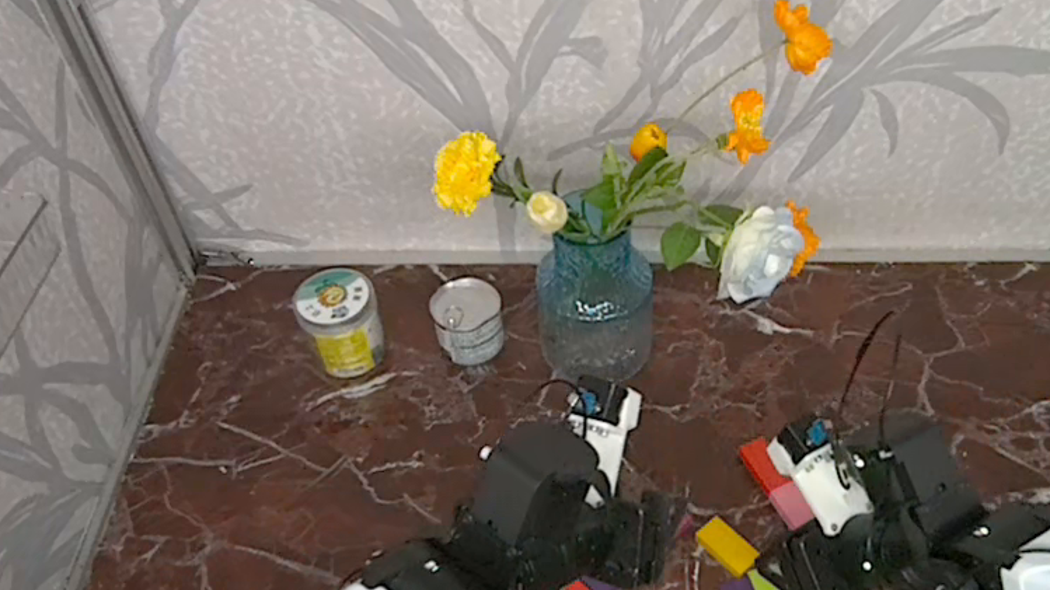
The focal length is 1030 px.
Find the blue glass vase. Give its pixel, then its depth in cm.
(597, 297), 103.8 cm
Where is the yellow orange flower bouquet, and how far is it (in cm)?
(757, 250), 85.1 cm
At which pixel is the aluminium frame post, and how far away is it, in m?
(121, 122), 1.080 m
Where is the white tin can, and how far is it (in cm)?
(466, 310), 110.7 cm
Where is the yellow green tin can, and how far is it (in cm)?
(342, 310), 107.0 cm
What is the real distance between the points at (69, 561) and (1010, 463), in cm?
95.6
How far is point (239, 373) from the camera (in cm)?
113.0
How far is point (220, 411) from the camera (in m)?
1.100
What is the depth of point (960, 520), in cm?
71.0
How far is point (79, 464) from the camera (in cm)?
105.2
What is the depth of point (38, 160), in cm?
98.7
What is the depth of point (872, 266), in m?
1.227
